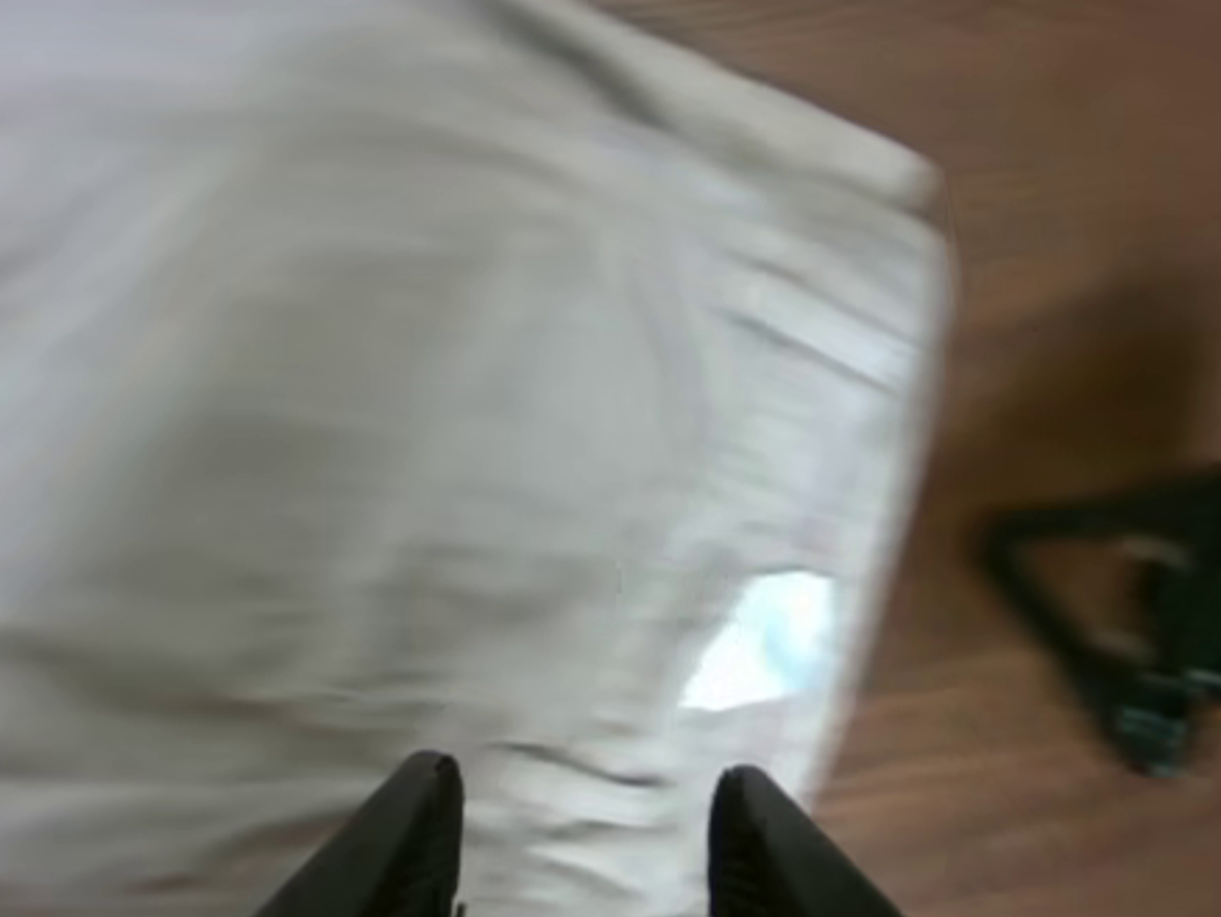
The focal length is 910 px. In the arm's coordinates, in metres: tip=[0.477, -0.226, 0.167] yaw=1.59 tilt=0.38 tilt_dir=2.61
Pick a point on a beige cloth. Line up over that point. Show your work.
Beige cloth: pixel (330, 327)
Spot straight below the gripper: (467, 513)
Offset right in the picture ≈ -0.037 m
Offset up in the picture ≈ 0.052 m
Picture right, in the arm's axes = (cos(yaw), sin(yaw)) = (cos(1.59), sin(1.59)) = (-0.019, 1.000)
Picture up, in the arm's axes = (-sin(yaw), cos(yaw)) = (-1.000, -0.019)
Move = offset right · picture right + offset up · picture up = -0.037 · (-0.019, 1.000) + 0.052 · (-1.000, -0.019) = (-0.051, -0.038) m
Target = tip + move = (0.477, -0.226) + (-0.051, -0.038) = (0.426, -0.264) m
Length of the move = √((-0.051)² + (-0.038)²) = 0.064 m
Already lined up (within 0.02 m)? 0.064 ≥ 0.02, so no
